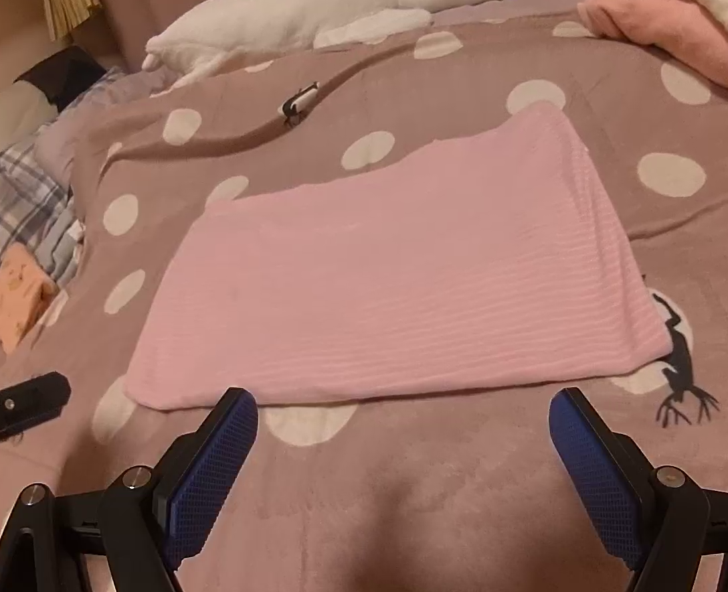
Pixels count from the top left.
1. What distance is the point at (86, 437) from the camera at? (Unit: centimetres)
29.4 cm
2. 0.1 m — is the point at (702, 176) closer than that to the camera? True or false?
false
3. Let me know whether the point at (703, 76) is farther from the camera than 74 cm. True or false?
false
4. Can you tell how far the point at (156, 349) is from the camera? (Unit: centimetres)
30.9 cm
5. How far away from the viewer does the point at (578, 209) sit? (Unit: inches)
9.4 in
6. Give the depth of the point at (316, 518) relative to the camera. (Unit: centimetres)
19.1 cm
